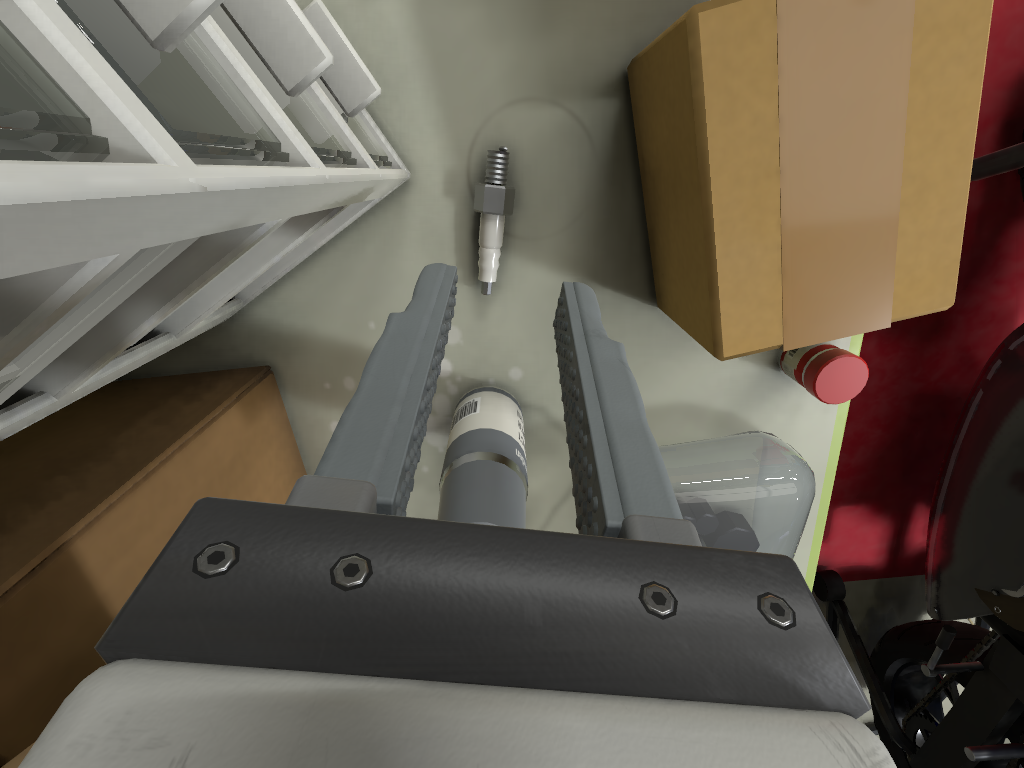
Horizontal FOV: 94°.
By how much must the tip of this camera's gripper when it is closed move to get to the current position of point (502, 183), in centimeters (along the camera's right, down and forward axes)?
(-0.3, -7.3, 8.2)

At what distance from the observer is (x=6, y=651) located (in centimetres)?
13.8

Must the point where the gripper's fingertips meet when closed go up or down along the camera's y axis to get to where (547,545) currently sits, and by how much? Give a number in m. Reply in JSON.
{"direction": "down", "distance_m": 0.051}

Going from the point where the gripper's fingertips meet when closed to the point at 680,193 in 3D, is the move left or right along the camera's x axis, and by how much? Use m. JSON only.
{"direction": "right", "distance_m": 0.073}

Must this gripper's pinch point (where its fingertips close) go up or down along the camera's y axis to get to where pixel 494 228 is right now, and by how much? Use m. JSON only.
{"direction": "up", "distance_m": 0.052}

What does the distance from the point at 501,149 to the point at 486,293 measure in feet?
0.243

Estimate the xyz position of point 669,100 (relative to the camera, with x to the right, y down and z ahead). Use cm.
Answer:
(6.3, -11.3, 19.2)

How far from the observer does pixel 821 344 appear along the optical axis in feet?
0.914

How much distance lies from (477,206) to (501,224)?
0.015 m

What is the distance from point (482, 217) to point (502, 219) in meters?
0.011

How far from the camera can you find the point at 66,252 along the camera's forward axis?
67 mm

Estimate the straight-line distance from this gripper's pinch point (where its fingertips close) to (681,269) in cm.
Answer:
10.4

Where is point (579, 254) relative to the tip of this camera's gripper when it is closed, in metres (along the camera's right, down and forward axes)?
(0.040, -0.044, 0.110)

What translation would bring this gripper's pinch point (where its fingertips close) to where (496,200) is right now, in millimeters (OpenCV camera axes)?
(-6, -64, 81)

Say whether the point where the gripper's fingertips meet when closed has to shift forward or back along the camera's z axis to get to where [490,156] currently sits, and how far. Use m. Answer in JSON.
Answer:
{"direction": "forward", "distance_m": 0.077}

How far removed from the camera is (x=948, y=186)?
18.0 cm

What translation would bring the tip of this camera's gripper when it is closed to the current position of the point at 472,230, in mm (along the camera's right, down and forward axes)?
(-20, -56, 104)

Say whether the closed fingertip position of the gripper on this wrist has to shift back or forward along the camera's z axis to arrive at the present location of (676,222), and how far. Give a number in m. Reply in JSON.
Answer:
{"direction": "forward", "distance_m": 0.052}

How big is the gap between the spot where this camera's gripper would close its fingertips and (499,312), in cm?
12.4

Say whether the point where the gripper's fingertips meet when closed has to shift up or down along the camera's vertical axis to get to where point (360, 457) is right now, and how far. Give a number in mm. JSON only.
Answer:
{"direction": "down", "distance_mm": 43}
